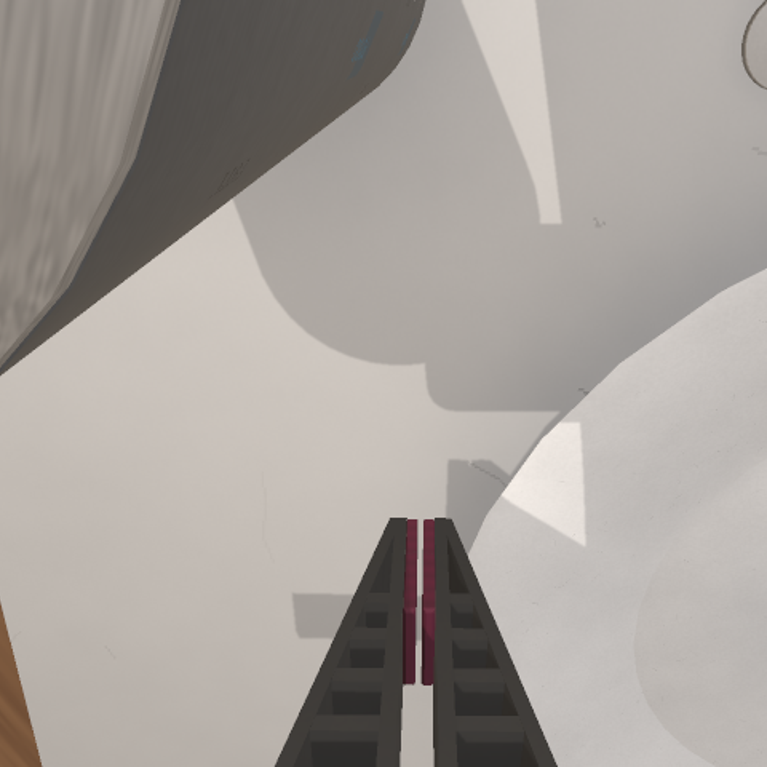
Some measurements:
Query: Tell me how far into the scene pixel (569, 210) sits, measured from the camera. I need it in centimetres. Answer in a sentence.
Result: Relative to the camera, pixel (569, 210) sits at a depth of 14.7 cm.
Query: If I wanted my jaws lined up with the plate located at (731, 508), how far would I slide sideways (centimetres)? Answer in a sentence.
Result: The off-center distance of the plate from the gripper centerline is 7.9 cm right.
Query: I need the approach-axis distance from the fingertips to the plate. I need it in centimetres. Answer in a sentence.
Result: Moving straight along its axis, the tool tip reaches the level of the plate after 5.2 cm.
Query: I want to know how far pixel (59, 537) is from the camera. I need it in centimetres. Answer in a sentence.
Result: The distance from the camera to pixel (59, 537) comes out to 19.2 cm.
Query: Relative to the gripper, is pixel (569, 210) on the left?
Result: Nope.
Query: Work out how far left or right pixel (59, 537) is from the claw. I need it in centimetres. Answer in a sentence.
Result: The side-to-side move that centers the gripper on pixel (59, 537) is 10.2 cm left.
